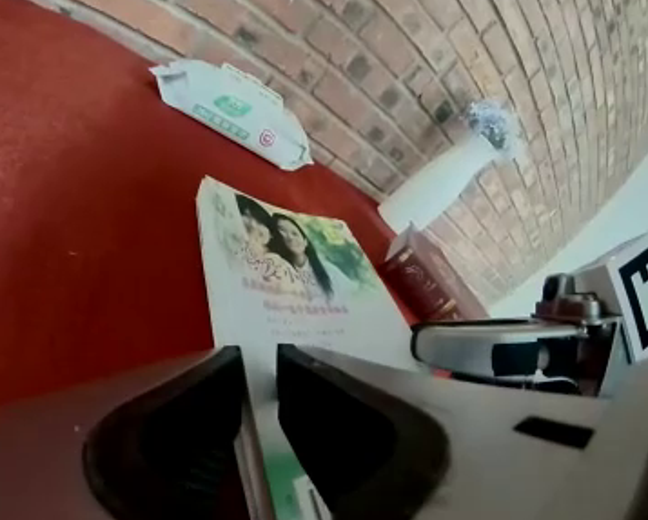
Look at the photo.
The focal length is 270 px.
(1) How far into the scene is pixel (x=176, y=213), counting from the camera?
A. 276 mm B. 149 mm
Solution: B. 149 mm
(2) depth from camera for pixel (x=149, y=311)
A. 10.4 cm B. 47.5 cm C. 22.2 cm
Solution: A. 10.4 cm
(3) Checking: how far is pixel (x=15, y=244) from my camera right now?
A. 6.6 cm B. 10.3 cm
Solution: A. 6.6 cm
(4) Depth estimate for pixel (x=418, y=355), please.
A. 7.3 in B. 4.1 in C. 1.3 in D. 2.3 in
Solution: A. 7.3 in
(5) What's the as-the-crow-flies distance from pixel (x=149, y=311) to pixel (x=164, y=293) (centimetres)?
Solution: 1.3 cm
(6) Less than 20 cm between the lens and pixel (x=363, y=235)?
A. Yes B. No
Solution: B. No
